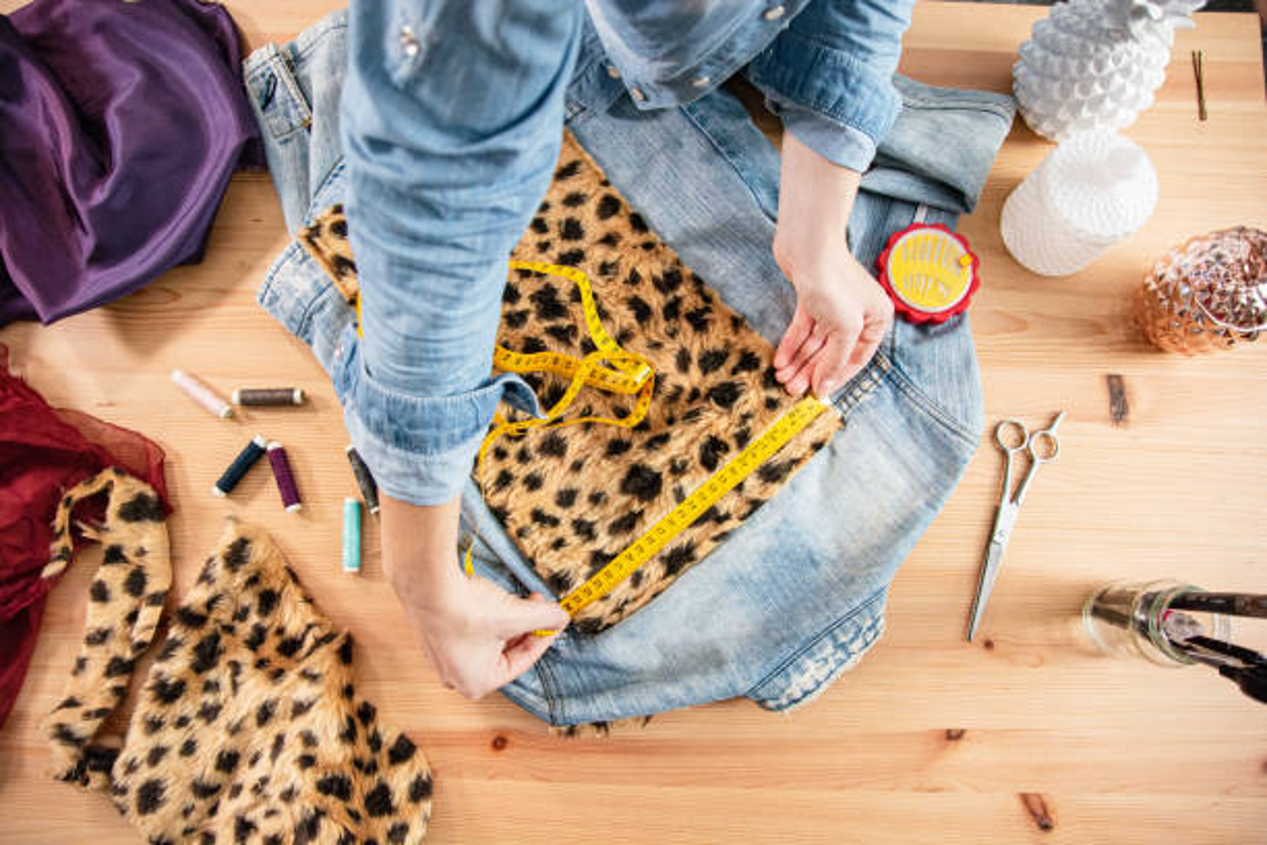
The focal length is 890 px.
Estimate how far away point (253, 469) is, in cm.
66.5
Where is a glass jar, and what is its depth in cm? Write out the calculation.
Pixel: (1147, 620)
Edge pixels: (1083, 614), (1230, 630)
Size in the image = √((1230 - 1083)² + (630 - 614)²) = 148 px
Actual size ≈ 10.2 cm
Distance from the camera = focal length × actual size / size in the image = 890 × 10.2 / 148 = 61.3 cm
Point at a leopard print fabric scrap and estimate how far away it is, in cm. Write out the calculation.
Pixel: (680, 425)
Edge pixels: (564, 139), (684, 570)
Size in the image = √((684 - 564)² + (570 - 139)²) = 447 px
Actual size ≈ 31.4 cm
Distance from the camera = focal length × actual size / size in the image = 890 × 31.4 / 447 = 62.5 cm
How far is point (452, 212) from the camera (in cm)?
35.1
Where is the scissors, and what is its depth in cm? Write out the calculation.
Pixel: (1011, 502)
Edge pixels: (969, 640), (1063, 411)
Size in the image = √((1063 - 969)² + (640 - 411)²) = 248 px
Actual size ≈ 18.4 cm
Distance from the camera = focal length × actual size / size in the image = 890 × 18.4 / 248 = 66.0 cm
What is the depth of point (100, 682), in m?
0.627
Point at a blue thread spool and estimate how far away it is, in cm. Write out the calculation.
Pixel: (350, 535)
Edge pixels: (350, 498), (352, 570)
Size in the image = √((352 - 350)² + (570 - 498)²) = 72 px
Actual size ≈ 5.3 cm
Distance from the camera = focal length × actual size / size in the image = 890 × 5.3 / 72 = 65.5 cm
